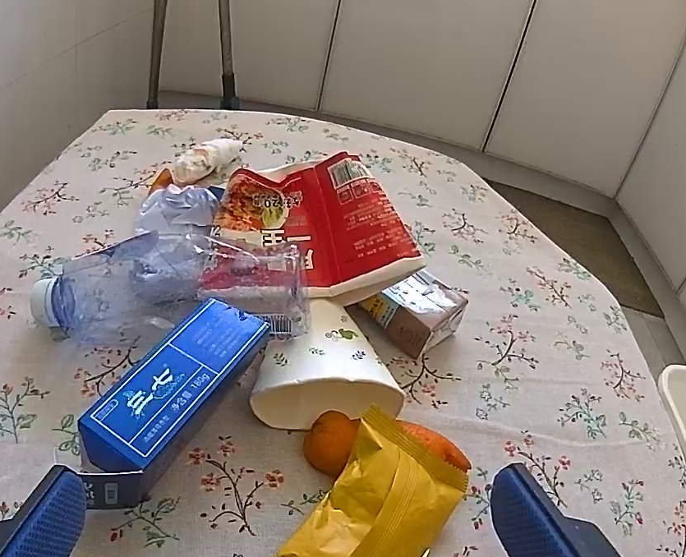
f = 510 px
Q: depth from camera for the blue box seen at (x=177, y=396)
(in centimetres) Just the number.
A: 22.3
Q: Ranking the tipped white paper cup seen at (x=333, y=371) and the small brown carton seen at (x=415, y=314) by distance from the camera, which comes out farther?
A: small brown carton
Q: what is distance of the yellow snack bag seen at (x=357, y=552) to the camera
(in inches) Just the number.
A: 8.2
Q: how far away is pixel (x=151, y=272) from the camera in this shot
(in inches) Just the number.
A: 11.4
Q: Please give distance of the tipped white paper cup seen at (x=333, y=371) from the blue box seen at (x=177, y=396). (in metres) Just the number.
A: 0.088
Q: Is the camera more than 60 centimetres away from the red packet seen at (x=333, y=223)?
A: no
